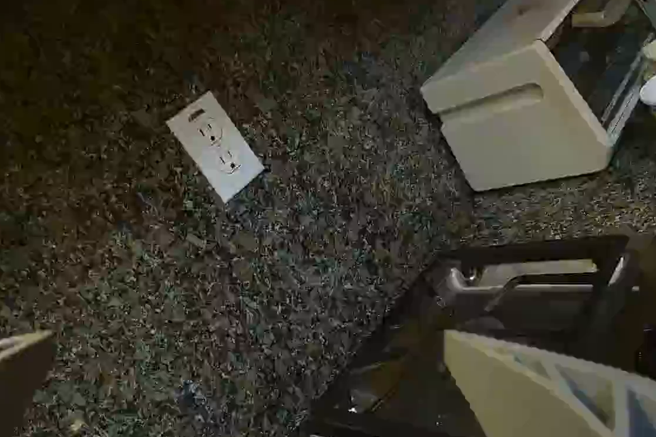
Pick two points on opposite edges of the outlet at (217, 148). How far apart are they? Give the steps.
Physical span ≈ 11.4 cm
Opposite edges: (186, 106), (246, 187)
Apparent span = √((246 - 186)² + (187 - 106)²) = 101 px
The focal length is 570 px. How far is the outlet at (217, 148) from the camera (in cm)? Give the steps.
Distance = focal length × physical span / apparent span = 570 × 11.4 / 101 = 64.3 cm
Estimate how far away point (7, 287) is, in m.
0.523
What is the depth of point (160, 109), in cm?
62.3
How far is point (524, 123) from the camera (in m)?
0.711
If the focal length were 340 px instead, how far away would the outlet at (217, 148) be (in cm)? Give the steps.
Distance = focal length × physical span / apparent span = 340 × 11.4 / 101 = 38.4 cm
